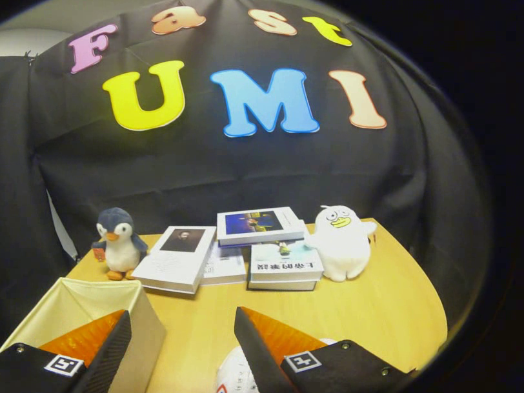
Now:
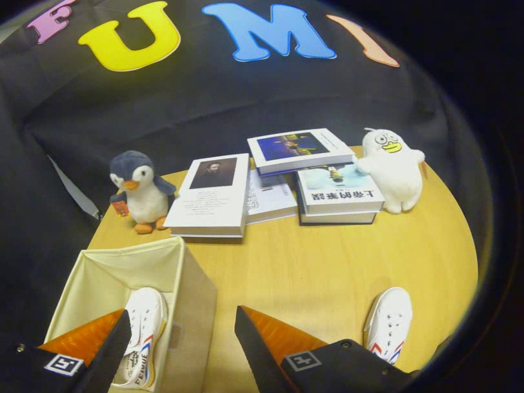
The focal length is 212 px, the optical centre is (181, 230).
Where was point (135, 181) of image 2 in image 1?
[116, 234]
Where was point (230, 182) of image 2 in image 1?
[193, 249]
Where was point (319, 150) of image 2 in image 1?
[275, 227]
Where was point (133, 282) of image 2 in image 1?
[95, 313]
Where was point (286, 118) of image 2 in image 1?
[258, 194]
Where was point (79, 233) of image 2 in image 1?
[56, 268]
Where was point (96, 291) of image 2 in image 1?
[63, 314]
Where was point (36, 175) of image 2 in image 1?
[32, 205]
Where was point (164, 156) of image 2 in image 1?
[145, 218]
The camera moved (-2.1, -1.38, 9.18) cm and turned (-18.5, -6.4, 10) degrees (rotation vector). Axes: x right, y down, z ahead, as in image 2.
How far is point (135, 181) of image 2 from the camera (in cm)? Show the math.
Match in image 1: (116, 234)
Lens distortion: too large to triangulate
Depth ≈ 44.3 cm
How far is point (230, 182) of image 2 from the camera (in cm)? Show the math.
Match in image 1: (193, 249)
Lens distortion: too large to triangulate
Depth ≈ 46.1 cm
